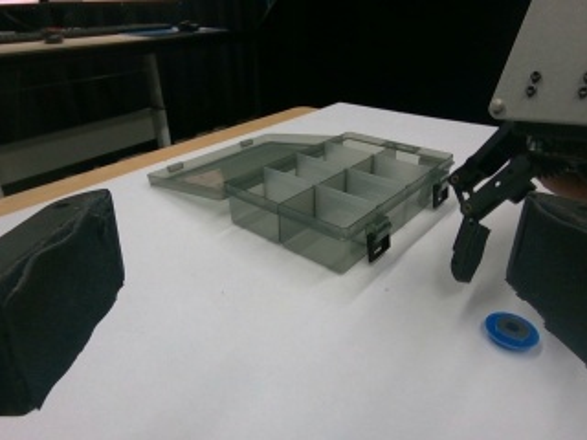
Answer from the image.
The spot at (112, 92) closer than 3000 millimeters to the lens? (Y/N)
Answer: Y
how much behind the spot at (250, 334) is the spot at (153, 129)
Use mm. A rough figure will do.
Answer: 1544 millimeters
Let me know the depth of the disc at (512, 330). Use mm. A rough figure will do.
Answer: 243 millimeters
